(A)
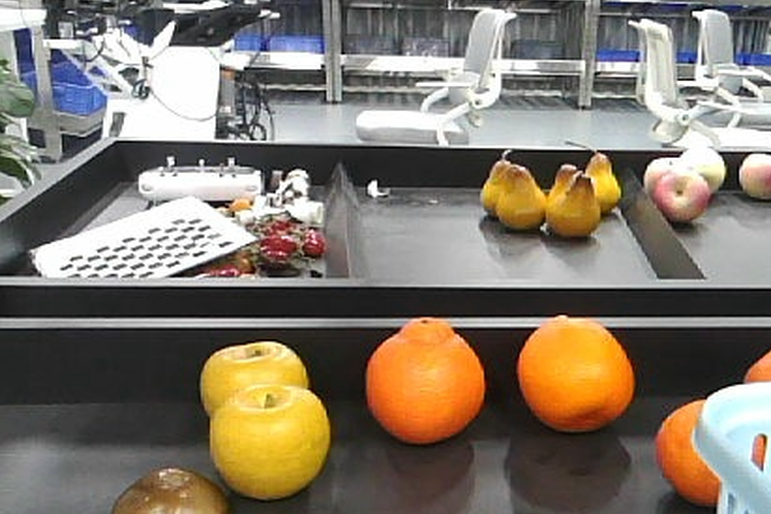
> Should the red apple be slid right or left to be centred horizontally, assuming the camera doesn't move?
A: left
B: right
A
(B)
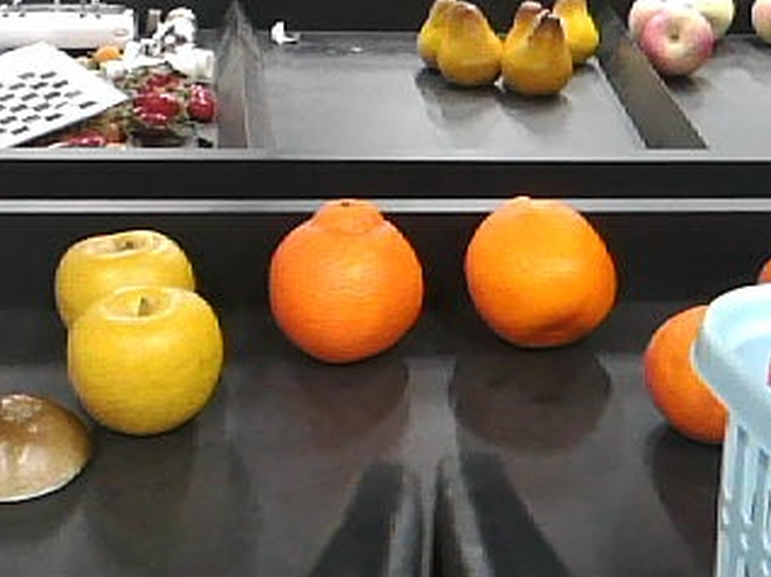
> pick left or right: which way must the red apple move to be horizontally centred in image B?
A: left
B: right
A
